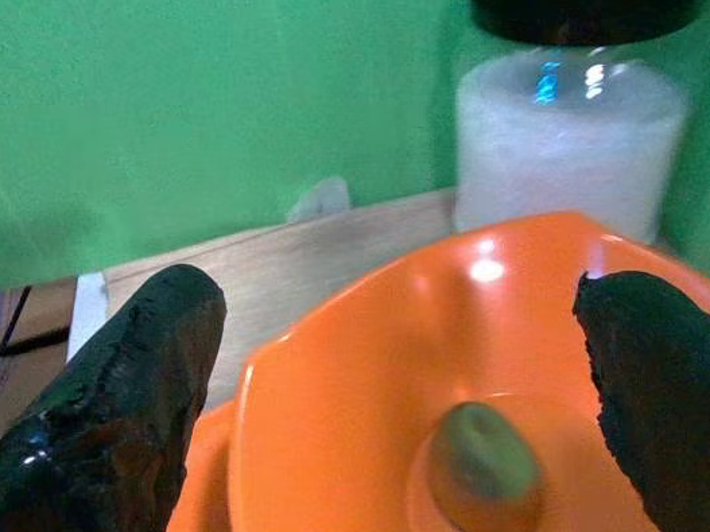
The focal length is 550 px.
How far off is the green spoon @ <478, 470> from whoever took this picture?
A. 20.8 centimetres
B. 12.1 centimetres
A
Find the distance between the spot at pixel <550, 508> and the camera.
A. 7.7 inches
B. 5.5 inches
A
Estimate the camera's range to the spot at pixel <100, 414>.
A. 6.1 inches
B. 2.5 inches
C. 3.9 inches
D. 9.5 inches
B
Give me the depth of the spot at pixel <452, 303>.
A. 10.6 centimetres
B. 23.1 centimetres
B
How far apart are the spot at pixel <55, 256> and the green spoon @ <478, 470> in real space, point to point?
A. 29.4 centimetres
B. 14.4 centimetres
A
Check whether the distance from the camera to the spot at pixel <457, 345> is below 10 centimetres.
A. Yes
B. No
B
